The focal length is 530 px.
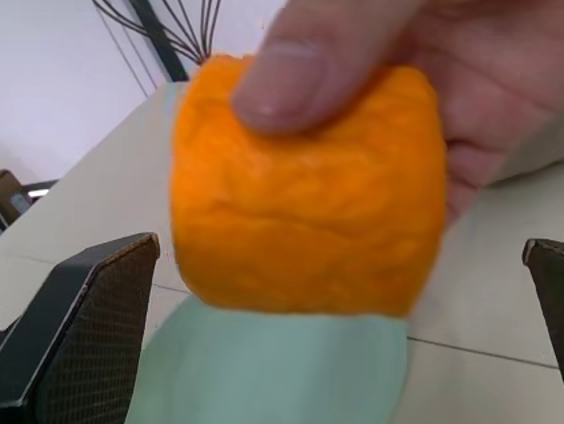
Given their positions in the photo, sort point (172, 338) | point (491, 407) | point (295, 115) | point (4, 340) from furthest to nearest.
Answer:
1. point (172, 338)
2. point (491, 407)
3. point (295, 115)
4. point (4, 340)

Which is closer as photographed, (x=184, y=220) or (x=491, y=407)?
(x=184, y=220)

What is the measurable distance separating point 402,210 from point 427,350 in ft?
0.891

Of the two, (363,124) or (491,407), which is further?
(491,407)

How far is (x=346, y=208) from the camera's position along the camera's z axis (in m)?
0.098

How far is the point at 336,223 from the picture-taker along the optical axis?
9.8 centimetres

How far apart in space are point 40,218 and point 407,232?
2.326ft

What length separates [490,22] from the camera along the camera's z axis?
4.86 inches

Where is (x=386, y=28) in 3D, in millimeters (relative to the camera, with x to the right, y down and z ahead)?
(19, -33, 95)

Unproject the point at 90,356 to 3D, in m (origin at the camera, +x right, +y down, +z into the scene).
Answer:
(-0.026, 0.020, 0.069)

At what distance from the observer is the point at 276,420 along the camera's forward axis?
1.117 ft

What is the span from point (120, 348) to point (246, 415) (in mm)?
297

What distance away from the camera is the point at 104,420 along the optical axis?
0.241 ft

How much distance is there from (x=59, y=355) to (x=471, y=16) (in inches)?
4.46

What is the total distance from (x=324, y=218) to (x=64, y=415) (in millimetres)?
55

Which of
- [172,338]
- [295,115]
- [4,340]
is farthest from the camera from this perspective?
[172,338]

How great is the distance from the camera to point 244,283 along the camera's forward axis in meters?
0.106

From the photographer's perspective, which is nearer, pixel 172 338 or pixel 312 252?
pixel 312 252

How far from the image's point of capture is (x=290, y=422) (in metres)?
0.336

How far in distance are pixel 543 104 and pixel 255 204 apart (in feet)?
0.265

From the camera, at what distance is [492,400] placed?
0.304m

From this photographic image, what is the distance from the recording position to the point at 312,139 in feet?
0.328

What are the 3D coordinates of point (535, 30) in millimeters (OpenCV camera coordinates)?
(57, -41, 121)
